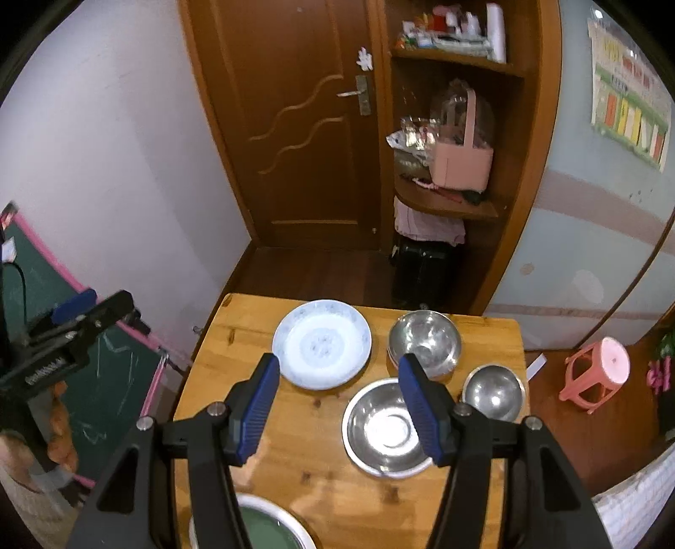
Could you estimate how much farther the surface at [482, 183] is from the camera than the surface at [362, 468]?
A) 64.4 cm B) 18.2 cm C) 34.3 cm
C
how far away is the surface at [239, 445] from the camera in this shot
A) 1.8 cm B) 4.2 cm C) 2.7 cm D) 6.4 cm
D
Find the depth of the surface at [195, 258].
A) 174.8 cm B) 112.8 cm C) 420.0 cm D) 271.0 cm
B
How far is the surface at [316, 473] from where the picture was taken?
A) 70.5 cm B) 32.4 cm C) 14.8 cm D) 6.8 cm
B
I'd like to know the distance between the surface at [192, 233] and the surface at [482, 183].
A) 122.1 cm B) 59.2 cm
A
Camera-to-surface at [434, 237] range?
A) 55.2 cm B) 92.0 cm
B
